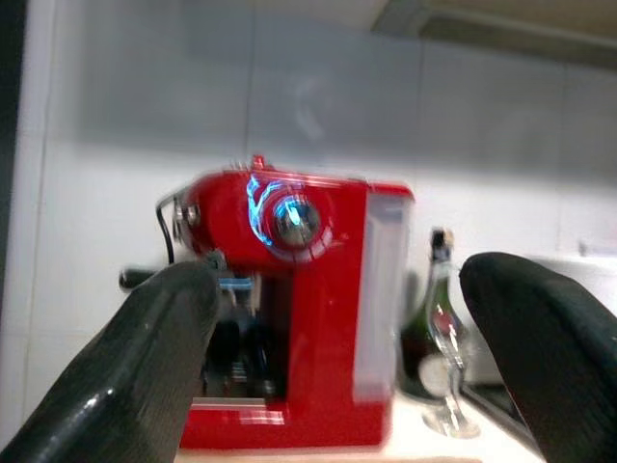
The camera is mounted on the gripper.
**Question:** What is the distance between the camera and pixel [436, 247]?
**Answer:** ~545 mm

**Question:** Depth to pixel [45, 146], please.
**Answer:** ~519 mm

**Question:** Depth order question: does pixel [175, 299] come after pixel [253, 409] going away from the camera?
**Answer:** no

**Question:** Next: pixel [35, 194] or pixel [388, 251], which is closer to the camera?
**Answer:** pixel [388, 251]

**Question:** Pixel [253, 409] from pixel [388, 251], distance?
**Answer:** ~207 mm

